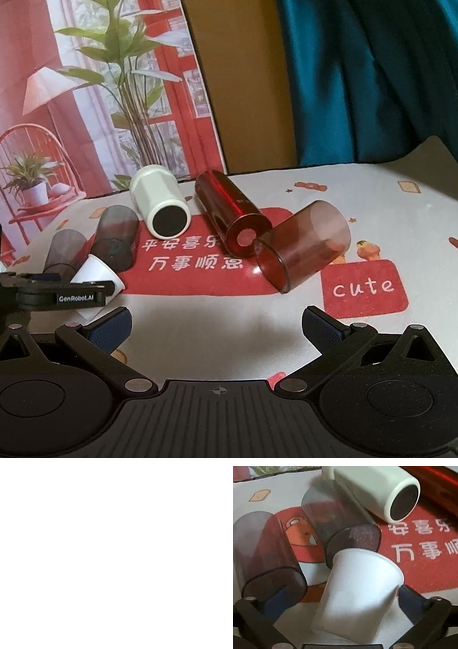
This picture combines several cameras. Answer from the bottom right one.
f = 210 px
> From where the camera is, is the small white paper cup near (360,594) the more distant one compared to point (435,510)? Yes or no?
no
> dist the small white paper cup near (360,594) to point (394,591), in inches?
1.2 inches
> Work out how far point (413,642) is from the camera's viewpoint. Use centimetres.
6.6 centimetres
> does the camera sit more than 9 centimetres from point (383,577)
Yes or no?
yes
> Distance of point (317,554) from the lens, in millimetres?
251 millimetres
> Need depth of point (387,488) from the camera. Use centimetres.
23.0 centimetres
